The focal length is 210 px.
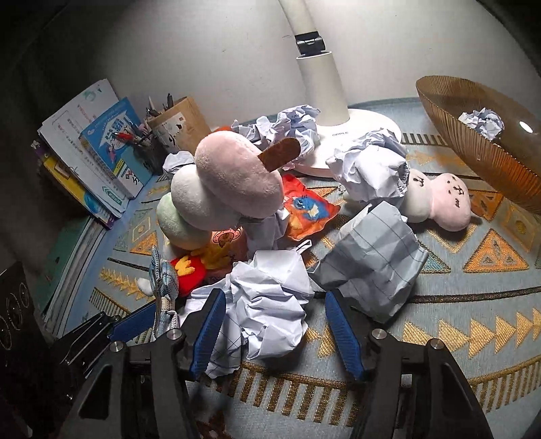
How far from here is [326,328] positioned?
0.125 m

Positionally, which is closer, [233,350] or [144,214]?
[233,350]

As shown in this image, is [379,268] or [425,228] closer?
[379,268]

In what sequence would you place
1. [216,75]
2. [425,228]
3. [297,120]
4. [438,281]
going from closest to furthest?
[438,281]
[425,228]
[297,120]
[216,75]

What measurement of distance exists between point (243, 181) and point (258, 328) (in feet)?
0.240

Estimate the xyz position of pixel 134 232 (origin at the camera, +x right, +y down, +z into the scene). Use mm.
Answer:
(-235, -10, 298)

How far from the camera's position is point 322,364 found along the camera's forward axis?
0.112 meters

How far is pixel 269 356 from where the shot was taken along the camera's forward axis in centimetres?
9.3

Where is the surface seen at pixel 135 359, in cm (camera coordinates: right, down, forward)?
(-5.5, 4.8, 5.9)

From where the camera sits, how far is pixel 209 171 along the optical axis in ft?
0.303

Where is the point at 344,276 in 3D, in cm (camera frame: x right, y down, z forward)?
(3.9, 2.1, 11.1)

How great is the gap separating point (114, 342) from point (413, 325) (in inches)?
6.43

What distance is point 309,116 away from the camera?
19.2 cm

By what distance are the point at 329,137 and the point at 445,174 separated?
0.142 m

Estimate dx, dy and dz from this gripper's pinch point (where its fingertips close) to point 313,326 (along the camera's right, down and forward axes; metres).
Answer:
(0.026, 0.022, 0.000)

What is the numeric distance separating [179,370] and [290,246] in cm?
11.1

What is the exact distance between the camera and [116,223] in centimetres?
36.7

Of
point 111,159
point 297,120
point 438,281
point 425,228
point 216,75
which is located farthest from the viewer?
point 111,159

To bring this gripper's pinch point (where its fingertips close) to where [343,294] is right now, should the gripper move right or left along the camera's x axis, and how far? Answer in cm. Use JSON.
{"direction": "right", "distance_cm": 3.9}

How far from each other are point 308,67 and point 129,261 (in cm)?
35.3

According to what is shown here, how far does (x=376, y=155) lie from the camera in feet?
0.339

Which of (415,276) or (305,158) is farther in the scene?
(305,158)

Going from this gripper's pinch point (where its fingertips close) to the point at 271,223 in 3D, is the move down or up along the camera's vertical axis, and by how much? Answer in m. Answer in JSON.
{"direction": "up", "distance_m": 0.046}

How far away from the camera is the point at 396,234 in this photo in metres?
0.090

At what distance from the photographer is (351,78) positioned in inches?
9.05

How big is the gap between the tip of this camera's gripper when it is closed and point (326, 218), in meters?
0.075

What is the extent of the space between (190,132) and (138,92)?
8.35 inches
